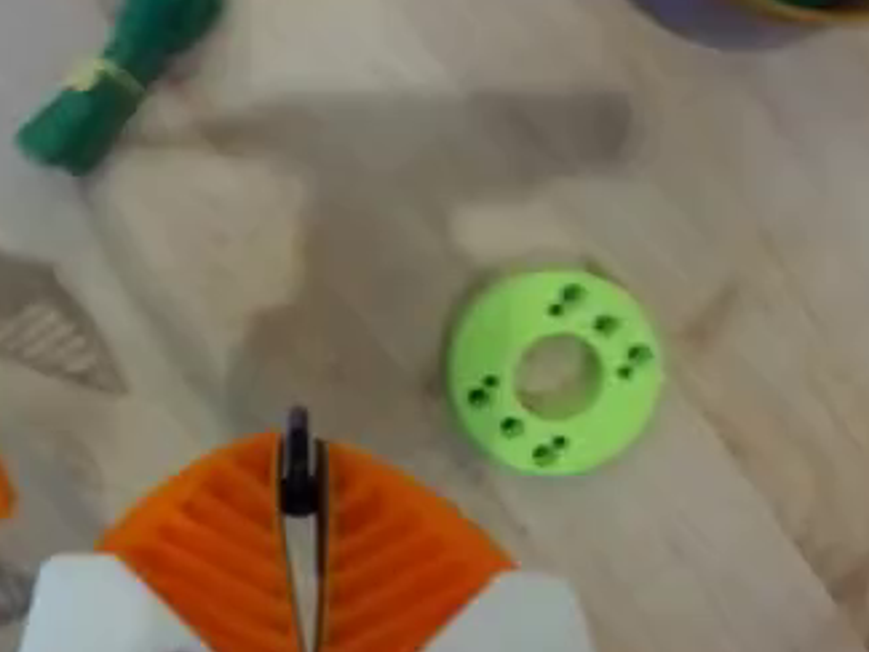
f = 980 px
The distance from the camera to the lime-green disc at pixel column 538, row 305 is 0.401 m.
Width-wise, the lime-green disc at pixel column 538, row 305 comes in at 0.090 m.
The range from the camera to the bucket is 0.310 m.
